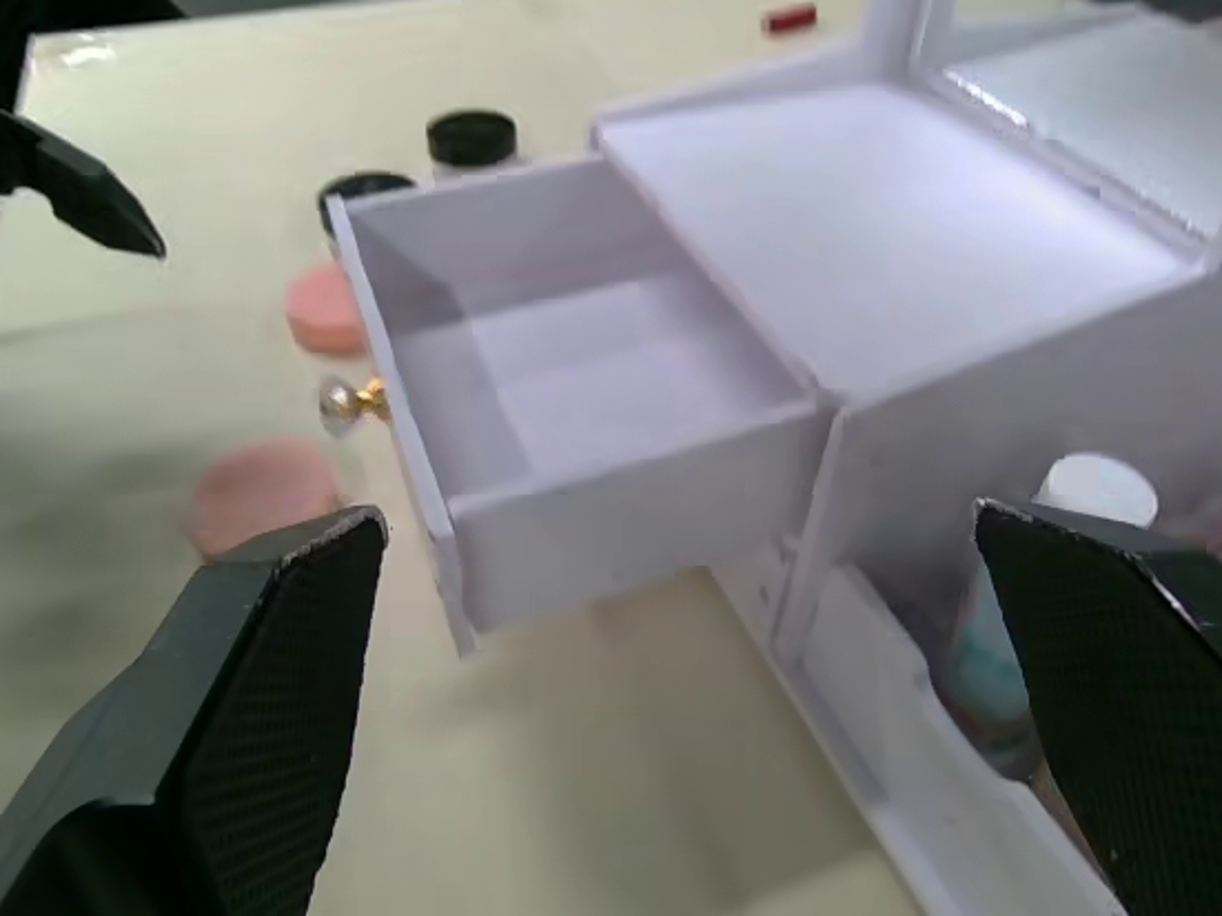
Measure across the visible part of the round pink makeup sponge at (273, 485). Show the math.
Actual size ≈ 5.0 cm
Edge pixels: (190, 518), (326, 465)
Size in pixels = √((326 - 190)² + (518 - 465)²) = 146 px
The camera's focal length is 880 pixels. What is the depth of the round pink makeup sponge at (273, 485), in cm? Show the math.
Depth = focal length · actual size / size in pixels = 880 · 5.0 / 146 = 30.1 cm
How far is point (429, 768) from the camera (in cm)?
25.5
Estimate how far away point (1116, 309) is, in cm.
21.1
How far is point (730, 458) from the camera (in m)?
0.20
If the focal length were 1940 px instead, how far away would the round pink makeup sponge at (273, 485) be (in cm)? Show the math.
Depth = focal length · actual size / size in pixels = 1940 · 5.0 / 146 = 66.4 cm
